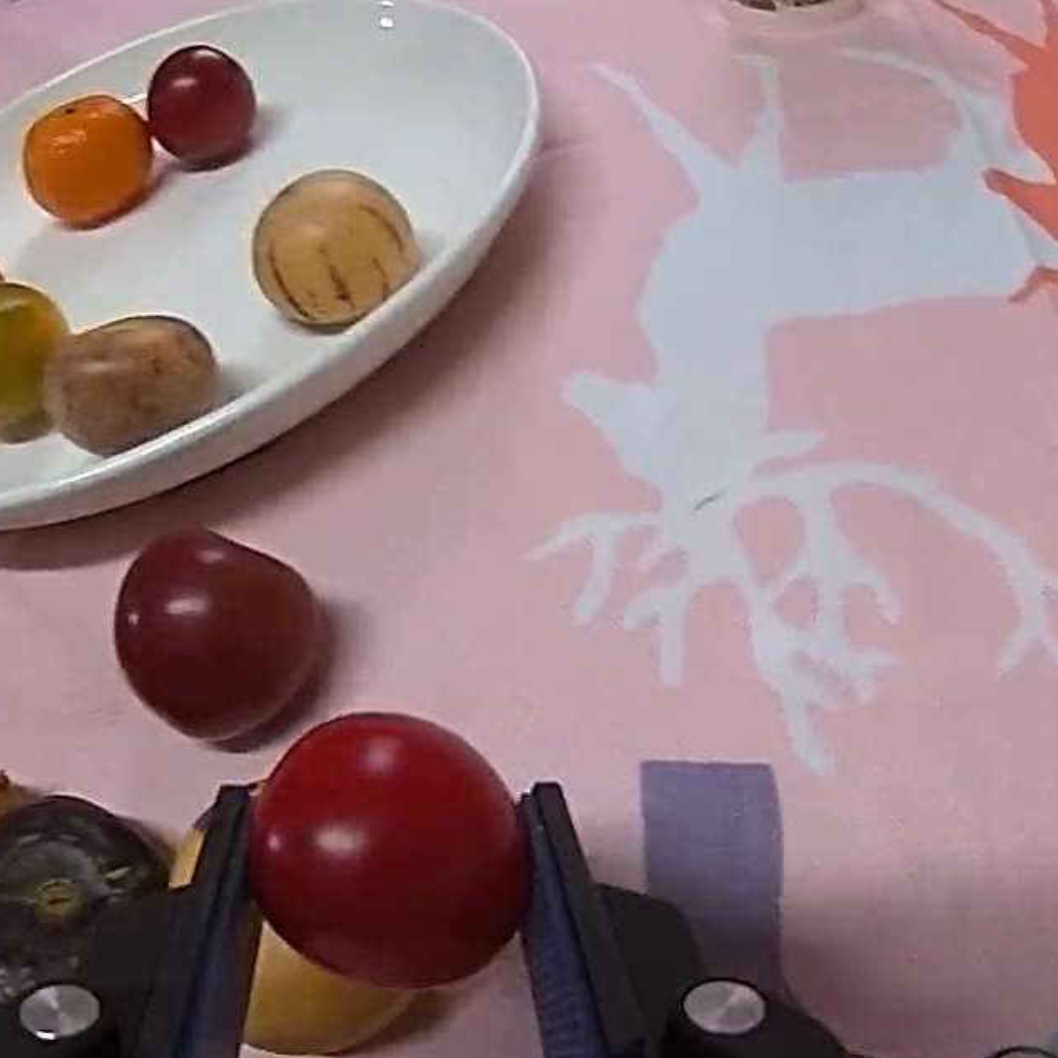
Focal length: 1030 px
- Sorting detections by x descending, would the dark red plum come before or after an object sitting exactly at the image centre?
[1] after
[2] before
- [1] after
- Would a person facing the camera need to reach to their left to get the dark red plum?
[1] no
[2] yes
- [1] no
